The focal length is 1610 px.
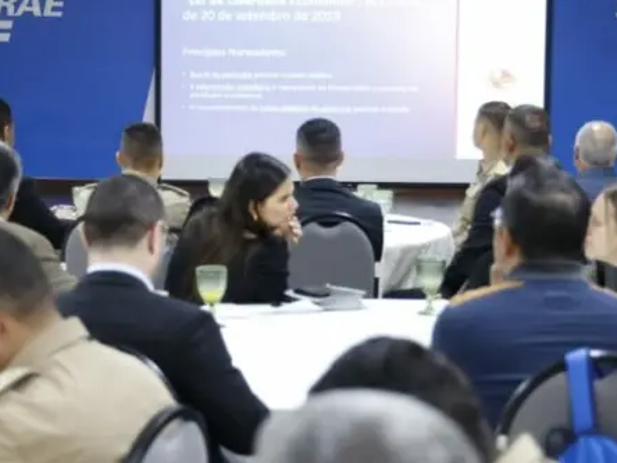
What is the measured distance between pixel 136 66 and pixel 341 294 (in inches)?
364

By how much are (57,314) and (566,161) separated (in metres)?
11.8

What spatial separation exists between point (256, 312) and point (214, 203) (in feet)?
2.73

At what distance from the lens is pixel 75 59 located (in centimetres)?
1389

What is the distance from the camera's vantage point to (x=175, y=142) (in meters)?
13.9

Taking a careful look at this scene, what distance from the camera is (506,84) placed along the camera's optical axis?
13818mm

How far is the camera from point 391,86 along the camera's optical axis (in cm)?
1387

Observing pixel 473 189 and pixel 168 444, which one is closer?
pixel 168 444

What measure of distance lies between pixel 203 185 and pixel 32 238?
905 cm

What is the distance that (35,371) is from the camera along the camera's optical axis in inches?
99.0

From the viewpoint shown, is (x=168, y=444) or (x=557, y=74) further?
(x=557, y=74)

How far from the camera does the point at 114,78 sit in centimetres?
1391

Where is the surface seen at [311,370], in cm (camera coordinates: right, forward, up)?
(1, 393, -34)

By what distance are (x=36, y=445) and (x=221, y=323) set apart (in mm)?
2074

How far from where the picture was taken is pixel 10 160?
4654 mm

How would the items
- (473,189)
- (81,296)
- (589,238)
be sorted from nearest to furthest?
(81,296) < (589,238) < (473,189)

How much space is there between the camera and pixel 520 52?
45.3ft

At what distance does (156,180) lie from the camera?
6798mm

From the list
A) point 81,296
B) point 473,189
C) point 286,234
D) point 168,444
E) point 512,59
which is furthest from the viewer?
point 512,59

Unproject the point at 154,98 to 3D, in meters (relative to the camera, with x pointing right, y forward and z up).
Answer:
(-1.33, 13.94, 1.15)

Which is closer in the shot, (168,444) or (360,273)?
(168,444)

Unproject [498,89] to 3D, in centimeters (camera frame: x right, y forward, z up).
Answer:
(161, 1381, 120)

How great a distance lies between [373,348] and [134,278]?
4.57ft
